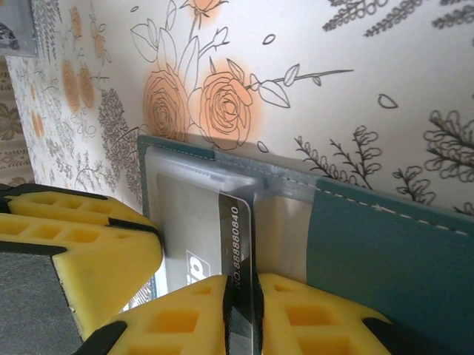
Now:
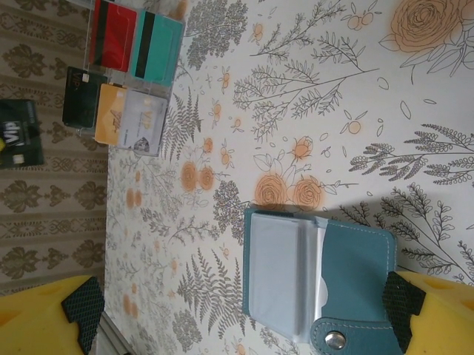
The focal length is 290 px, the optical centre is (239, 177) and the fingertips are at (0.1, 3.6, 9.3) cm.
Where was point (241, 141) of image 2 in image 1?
[110, 3]
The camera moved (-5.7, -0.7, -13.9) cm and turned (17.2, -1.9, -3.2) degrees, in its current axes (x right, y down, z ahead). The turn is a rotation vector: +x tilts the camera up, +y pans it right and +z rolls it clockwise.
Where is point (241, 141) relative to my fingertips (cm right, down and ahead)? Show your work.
Match in image 1: (110, 3)
Lens distortion: small
With the camera's turn undone = (110, 3) rotated by (-17.2, 1.9, 3.2) degrees = (142, 102)
Parallax in x = 142 − 241 = -99 px
Pixels from centre = 142 − 239 = -97 px
Depth = (focal length × move right − pixels from centre × move ahead) / parallax = (290 × (-5.7) − (-97) × (-13.9)) / (-99) = (-1653 − 1348.3) / (-99) = -3001.3 / (-99) = 30.3 cm
Right of the camera = (x − centre x) × depth / focal length = (241 − 239) × 30.3 / 290 = 0.2 cm
Down from the camera = (y − centre y) × depth / focal length = (141 − 177) × 30.3 / 290 = -3.8 cm
From the fingertips = (right, down, depth) − fingertips = (0.2, -3.8, 30.3) − (0.1, 3.6, 9.3) = (0.1, -7.4, 21.0) cm
Would closing now pinch that exact spot? no
